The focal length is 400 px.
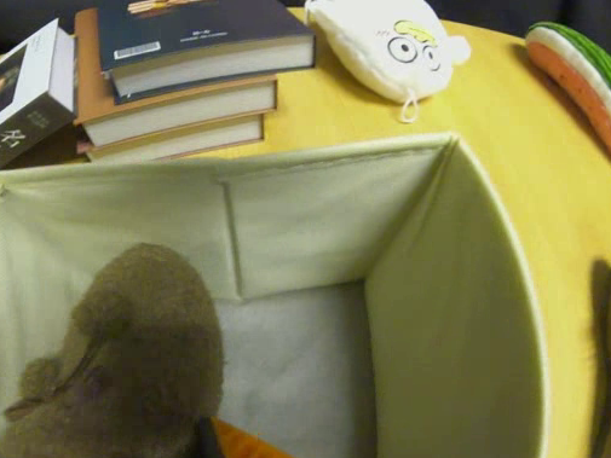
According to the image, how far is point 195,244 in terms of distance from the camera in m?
0.188

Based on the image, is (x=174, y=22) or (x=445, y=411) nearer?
(x=445, y=411)

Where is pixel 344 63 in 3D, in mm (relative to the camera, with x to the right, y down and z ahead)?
(58, -203, 402)

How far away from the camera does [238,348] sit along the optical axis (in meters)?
0.256

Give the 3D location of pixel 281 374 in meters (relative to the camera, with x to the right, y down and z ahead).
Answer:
(-0.011, 0.110, 0.251)

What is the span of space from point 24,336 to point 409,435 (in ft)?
0.654

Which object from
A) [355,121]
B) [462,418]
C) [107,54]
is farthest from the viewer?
[355,121]

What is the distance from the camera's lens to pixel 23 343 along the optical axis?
12.1 centimetres

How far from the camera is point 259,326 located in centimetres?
26.5

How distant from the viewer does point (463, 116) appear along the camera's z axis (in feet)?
1.379

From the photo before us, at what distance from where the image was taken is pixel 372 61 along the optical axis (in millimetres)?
363

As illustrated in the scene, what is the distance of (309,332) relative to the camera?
0.267m

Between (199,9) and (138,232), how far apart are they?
25.6cm

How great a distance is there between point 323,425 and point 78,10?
70.3cm

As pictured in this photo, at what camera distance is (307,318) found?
0.271 meters

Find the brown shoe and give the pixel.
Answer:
[124,360]

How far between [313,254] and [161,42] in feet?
0.672

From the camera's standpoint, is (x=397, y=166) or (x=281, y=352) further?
(x=281, y=352)
